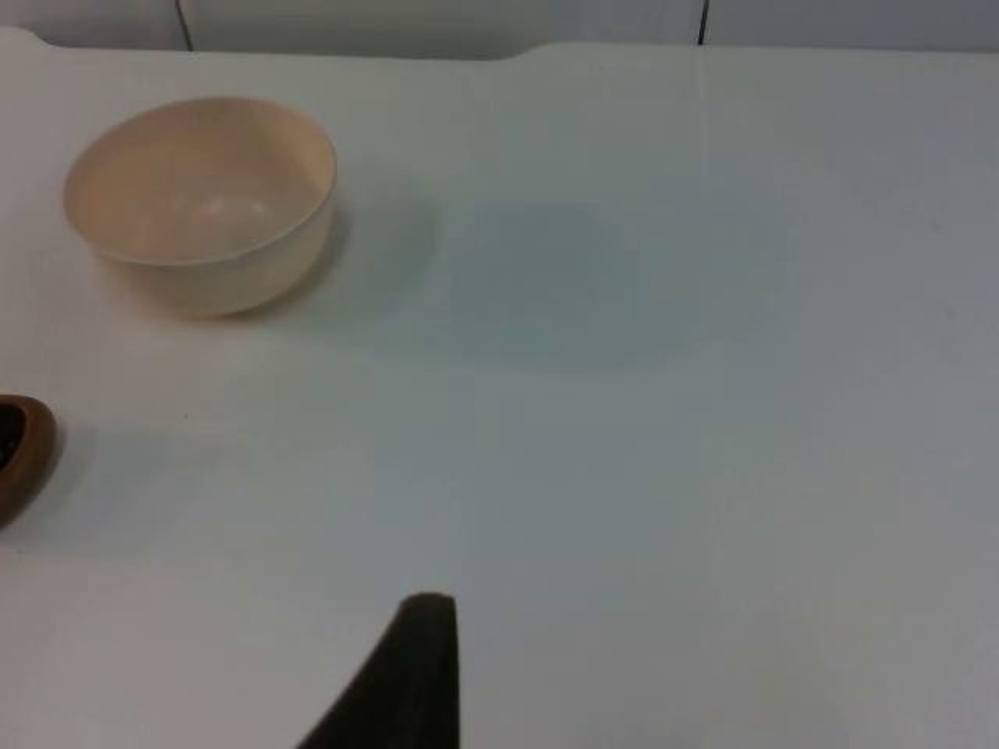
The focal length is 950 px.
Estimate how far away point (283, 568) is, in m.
0.437
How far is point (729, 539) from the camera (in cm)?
44.1
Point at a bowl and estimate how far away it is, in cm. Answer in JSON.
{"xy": [203, 198], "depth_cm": 58.9}
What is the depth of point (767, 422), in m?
0.485
